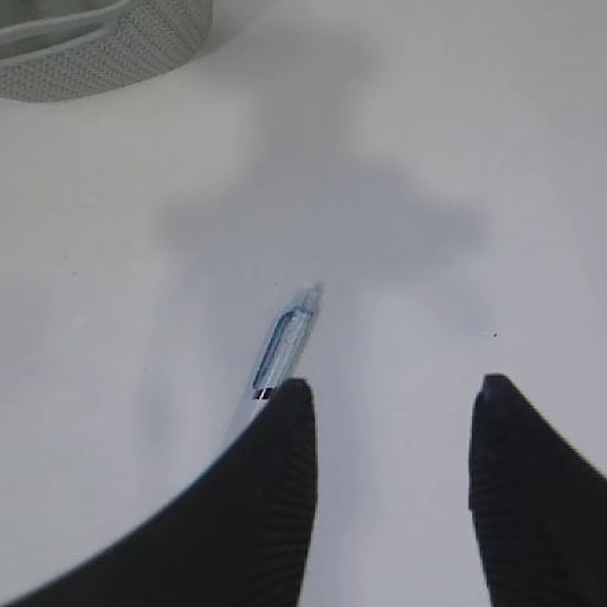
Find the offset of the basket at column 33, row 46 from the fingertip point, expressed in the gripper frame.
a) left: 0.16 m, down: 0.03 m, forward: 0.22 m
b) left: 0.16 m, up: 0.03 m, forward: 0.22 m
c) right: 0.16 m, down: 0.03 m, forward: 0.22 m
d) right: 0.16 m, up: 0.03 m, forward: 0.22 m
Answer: b
